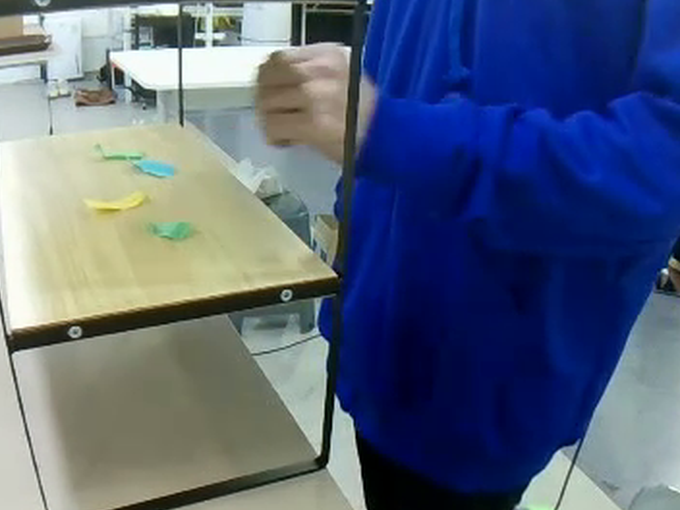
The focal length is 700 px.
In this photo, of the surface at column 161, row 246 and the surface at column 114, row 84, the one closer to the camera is the surface at column 161, row 246.
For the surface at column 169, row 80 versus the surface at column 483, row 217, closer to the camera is the surface at column 483, row 217.
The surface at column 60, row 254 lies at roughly 438 mm from the camera.
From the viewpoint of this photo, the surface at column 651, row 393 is 2105 mm away.
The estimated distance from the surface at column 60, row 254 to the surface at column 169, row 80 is 1463 mm.
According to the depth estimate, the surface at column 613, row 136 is 430 mm from the camera.
